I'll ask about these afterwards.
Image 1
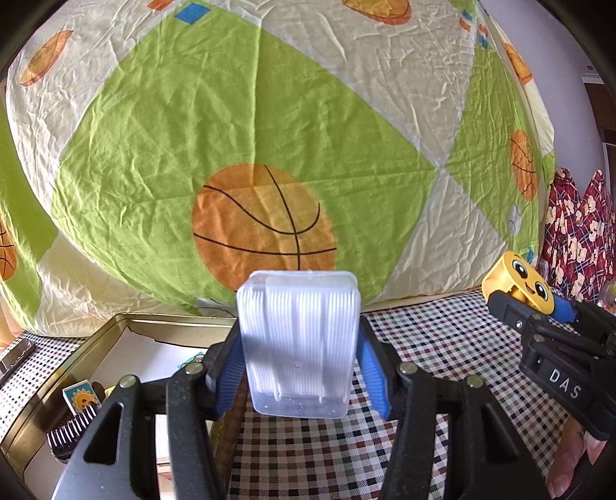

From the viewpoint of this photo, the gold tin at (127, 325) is 24.8 centimeters away.
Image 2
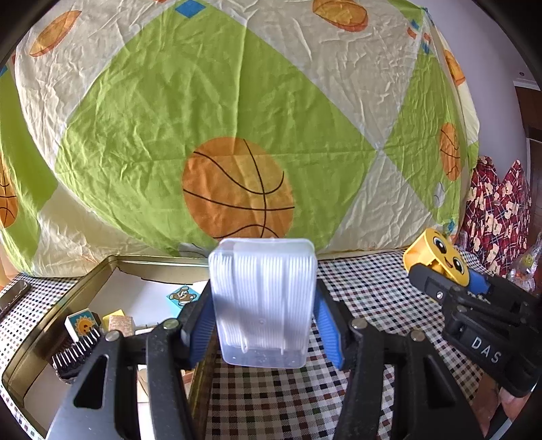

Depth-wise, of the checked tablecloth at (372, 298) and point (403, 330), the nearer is point (403, 330).
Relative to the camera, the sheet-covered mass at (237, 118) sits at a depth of 23.2 centimeters.
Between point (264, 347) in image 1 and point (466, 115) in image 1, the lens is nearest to point (264, 347) in image 1.
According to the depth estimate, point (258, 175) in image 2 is 26.6 centimeters from the camera.
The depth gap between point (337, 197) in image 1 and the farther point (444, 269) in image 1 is 6.7 centimeters.
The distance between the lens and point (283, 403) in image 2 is 13.0 centimeters.
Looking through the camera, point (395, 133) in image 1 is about 23.6 centimeters away.
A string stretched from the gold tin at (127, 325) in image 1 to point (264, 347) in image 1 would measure 26.9 centimeters.
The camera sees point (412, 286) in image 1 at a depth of 31.3 centimeters.
